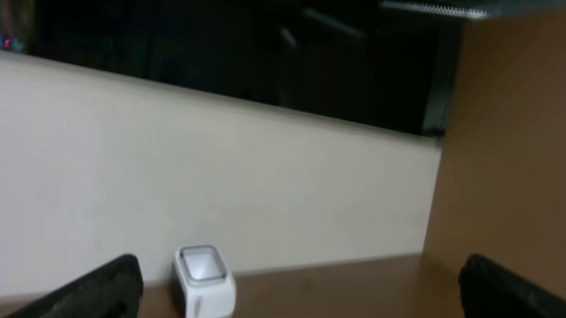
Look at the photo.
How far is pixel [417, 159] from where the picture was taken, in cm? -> 101.2 cm
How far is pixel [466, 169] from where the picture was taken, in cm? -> 99.3 cm
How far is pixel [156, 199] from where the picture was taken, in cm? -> 63.7 cm
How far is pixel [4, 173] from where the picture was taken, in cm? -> 51.6 cm
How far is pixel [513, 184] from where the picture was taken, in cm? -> 87.6 cm
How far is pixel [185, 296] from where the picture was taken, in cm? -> 54.6 cm
